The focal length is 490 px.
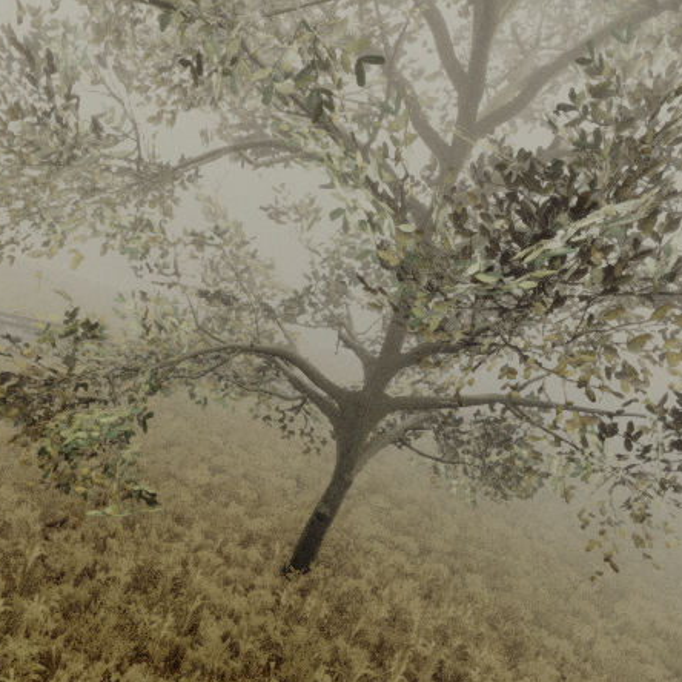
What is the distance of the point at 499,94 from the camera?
348 inches

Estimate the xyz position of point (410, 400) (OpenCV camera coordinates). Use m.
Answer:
(1.18, 1.07, 8.58)

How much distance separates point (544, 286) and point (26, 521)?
8.24 metres

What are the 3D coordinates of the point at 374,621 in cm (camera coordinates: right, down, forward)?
(54, 469, 780)

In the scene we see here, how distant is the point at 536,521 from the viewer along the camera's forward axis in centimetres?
1728

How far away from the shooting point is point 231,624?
21.8ft

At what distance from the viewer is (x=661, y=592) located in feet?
48.4

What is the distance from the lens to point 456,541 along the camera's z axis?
42.4 feet

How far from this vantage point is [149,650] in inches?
231

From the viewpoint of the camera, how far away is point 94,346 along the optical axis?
7.79 m

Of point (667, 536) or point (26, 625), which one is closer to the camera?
point (26, 625)

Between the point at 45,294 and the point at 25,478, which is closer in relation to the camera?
the point at 25,478

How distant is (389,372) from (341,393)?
925mm

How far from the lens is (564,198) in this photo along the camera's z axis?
4.56 meters

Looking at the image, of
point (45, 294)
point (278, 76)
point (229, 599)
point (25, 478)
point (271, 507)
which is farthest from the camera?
point (45, 294)

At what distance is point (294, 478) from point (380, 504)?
257cm

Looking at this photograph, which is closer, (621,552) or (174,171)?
(174,171)

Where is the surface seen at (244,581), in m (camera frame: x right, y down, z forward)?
(-1.70, 4.26, 8.14)

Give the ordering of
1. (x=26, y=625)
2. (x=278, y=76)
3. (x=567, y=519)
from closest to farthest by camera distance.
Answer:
(x=278, y=76) < (x=26, y=625) < (x=567, y=519)

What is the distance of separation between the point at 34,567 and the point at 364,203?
611cm

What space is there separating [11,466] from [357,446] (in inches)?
264

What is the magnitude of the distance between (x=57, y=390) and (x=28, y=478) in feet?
10.1

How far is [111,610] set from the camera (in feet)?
20.4
